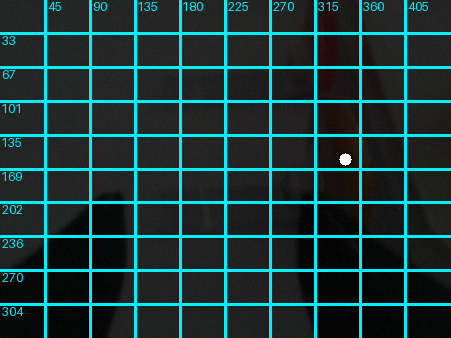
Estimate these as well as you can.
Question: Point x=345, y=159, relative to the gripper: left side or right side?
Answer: right

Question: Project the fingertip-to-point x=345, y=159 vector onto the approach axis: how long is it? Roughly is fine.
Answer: around 113 millimetres

